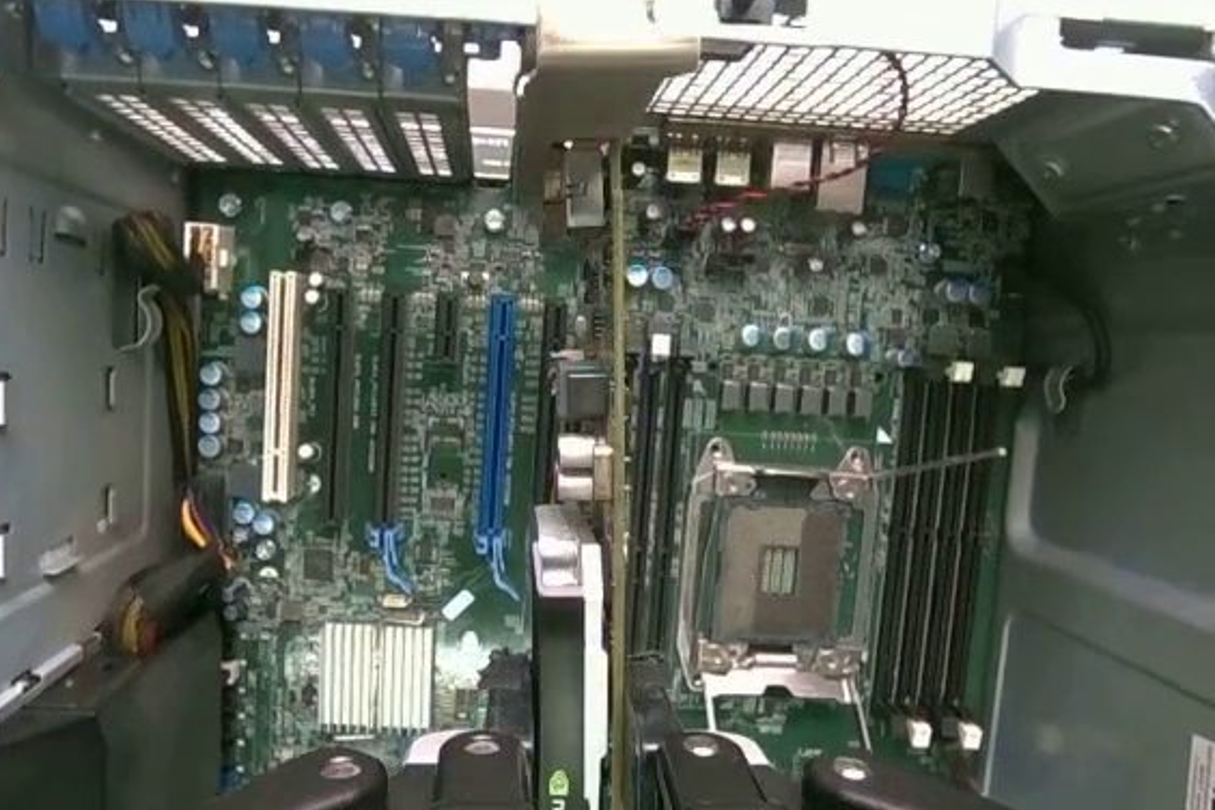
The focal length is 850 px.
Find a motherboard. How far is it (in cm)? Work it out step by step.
Position in the image: (408, 337)
Endpoints: (204, 470), (986, 452)
Apparent size = √((986 − 204)² + (470 − 452)²) = 782 px
Actual size ≈ 30.9 cm
Depth = focal length × actual size ÷ apparent size = 850 × 30.9 ÷ 782 = 33.6 cm
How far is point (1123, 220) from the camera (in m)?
0.278
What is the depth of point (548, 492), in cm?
33.3
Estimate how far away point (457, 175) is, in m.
0.315
